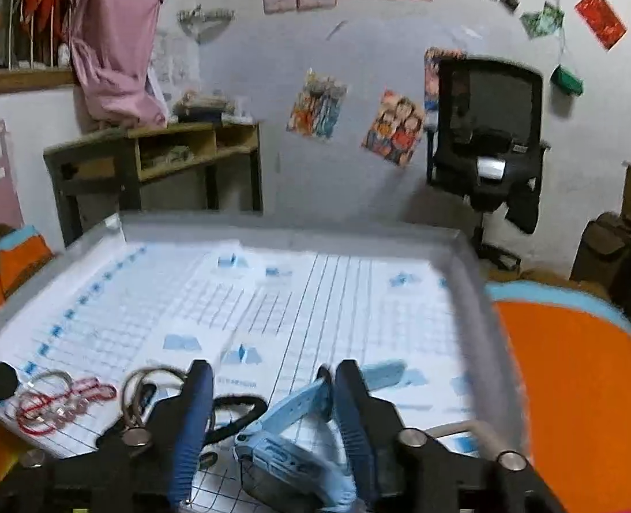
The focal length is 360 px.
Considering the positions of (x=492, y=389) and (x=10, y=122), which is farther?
(x=10, y=122)

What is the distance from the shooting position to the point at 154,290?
26.7cm

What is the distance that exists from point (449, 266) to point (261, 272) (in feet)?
0.538

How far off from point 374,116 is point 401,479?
6.497 feet

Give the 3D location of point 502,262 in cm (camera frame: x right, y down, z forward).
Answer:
(97.1, 1.6, 165.8)

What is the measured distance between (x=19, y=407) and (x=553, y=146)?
7.632ft

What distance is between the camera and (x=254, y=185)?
2026mm

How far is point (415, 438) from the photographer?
0.075 metres

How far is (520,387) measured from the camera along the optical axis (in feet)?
0.509

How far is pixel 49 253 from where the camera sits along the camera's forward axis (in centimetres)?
67.3

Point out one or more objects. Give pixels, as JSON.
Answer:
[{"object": "black hair tie", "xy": [235, 411]}]

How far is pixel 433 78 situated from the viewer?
1.697 metres

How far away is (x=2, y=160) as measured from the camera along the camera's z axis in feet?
2.376

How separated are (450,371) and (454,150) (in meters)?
1.364

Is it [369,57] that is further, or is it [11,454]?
[369,57]

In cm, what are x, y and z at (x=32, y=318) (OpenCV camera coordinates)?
(-22.6, 4.8, 21.5)

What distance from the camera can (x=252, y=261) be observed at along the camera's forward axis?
0.308 m
